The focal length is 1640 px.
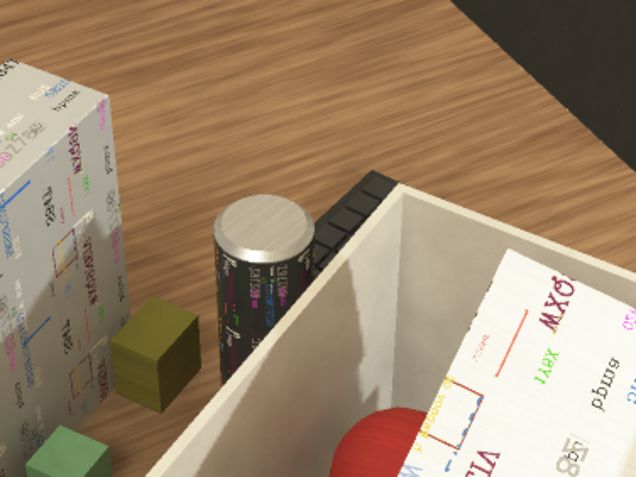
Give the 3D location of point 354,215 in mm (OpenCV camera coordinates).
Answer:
(23, -15, 1045)

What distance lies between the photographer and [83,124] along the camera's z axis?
2.705 ft

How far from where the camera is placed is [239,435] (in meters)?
0.75

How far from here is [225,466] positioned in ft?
2.46

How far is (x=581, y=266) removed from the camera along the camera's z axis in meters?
0.79

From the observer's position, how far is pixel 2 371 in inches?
32.93

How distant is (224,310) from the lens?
885 mm

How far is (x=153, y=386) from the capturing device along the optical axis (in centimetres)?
92.9

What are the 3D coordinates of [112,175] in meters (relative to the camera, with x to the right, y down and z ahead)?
(-0.108, -0.033, 0.868)

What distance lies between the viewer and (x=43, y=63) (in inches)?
46.86

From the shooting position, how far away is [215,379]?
3.155 ft
